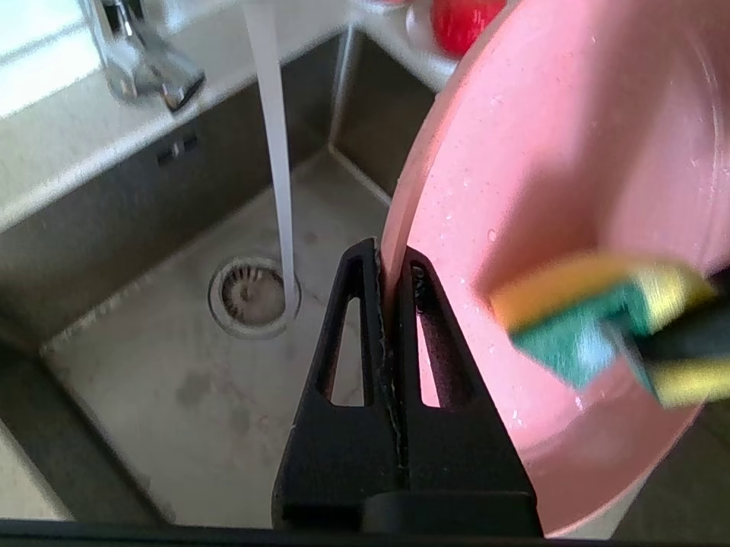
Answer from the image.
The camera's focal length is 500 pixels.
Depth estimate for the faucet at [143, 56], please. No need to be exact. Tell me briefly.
39 centimetres or so.

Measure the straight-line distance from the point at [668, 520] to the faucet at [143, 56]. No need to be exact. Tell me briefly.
157 centimetres or so.

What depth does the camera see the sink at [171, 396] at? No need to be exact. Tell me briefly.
57 centimetres or so.

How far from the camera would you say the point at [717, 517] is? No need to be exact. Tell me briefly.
About 134 centimetres from the camera.

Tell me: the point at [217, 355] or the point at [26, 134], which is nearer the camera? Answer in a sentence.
The point at [26, 134] is nearer.

